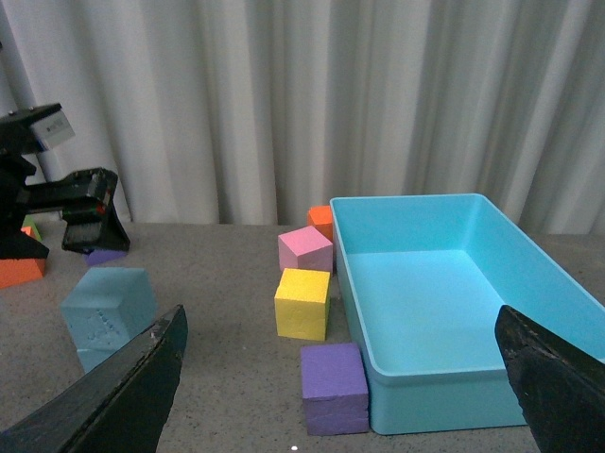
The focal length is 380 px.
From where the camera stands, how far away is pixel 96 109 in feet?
2.008

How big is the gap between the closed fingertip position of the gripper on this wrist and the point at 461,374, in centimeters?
25.0

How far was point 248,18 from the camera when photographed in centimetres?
53.7

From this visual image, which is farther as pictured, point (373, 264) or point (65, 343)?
point (373, 264)

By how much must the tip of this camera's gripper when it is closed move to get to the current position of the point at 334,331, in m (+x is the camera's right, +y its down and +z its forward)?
(0.031, 0.103, 0.368)

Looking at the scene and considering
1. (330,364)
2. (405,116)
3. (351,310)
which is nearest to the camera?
(330,364)

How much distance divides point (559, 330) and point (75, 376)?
21.20 inches

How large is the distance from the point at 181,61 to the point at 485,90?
0.472 m

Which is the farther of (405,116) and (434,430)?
(405,116)

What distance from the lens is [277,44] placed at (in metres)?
0.600

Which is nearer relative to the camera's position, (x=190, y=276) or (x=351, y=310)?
(x=351, y=310)

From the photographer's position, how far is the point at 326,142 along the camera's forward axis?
64.3cm

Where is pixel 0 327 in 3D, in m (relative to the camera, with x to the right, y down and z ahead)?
(-0.392, 0.125, 0.484)

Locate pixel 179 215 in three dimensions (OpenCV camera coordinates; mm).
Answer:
(-234, -29, 713)

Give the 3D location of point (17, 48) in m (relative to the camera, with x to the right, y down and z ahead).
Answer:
(-0.421, -0.270, 0.551)

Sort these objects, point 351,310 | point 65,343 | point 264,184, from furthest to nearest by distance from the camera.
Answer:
point 264,184
point 65,343
point 351,310

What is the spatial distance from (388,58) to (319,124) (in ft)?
0.481

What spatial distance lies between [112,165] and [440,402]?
63.0 cm

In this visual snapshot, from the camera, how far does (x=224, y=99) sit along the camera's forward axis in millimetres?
618

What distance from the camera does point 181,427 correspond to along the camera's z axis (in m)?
0.362

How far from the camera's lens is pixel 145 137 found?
63.8 centimetres

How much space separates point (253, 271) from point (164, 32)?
0.377 m

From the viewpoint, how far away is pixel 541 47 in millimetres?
580

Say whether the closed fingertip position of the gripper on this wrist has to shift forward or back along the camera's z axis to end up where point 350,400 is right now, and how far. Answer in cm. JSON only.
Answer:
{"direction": "forward", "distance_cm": 22.8}

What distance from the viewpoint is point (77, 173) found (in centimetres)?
29.7

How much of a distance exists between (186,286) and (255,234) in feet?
0.571

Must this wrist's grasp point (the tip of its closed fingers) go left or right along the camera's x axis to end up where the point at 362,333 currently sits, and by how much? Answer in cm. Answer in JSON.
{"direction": "right", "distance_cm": 4.6}
